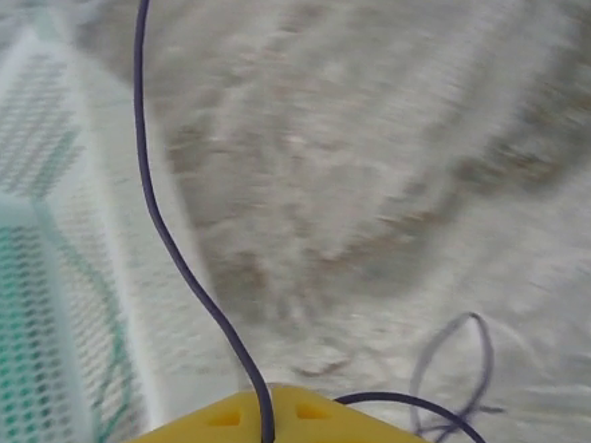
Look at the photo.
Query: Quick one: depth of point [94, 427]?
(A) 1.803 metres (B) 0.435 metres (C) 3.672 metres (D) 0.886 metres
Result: B
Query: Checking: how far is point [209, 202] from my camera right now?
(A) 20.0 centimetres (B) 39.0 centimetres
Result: B
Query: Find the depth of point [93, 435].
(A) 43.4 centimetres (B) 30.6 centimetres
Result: A
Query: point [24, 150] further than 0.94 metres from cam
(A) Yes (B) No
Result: B
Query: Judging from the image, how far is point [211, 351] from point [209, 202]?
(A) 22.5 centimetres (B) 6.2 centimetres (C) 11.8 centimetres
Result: C
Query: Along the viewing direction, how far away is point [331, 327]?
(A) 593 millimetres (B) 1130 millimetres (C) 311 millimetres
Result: C
